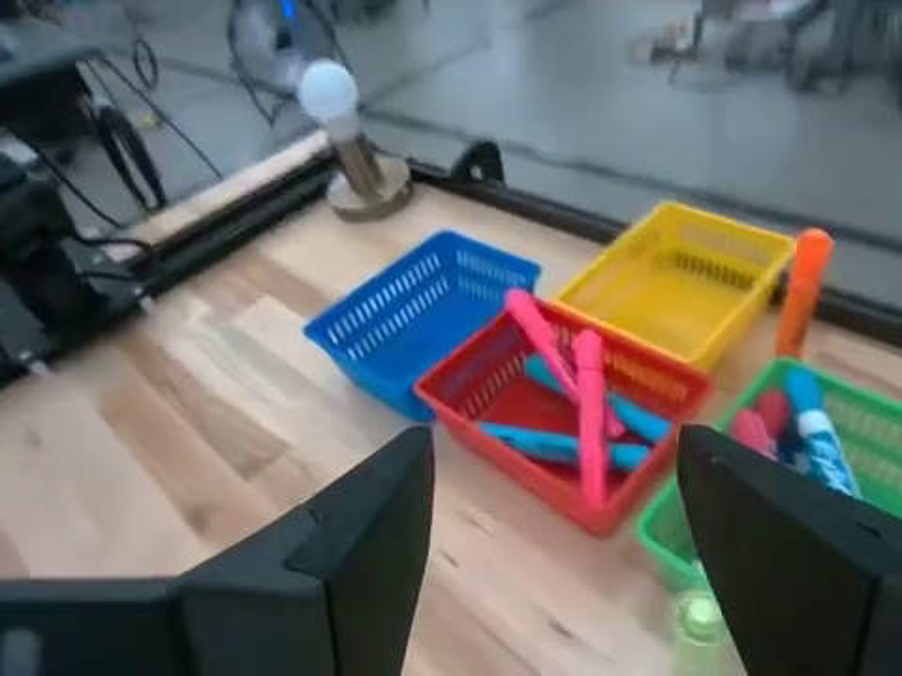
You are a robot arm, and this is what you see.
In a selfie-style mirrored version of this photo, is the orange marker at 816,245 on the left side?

yes

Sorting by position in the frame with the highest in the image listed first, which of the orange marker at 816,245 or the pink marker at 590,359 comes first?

the orange marker

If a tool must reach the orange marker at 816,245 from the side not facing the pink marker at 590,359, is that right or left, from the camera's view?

right

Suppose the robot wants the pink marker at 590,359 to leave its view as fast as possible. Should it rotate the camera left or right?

left

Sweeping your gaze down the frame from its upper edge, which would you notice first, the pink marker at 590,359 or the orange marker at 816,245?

the orange marker

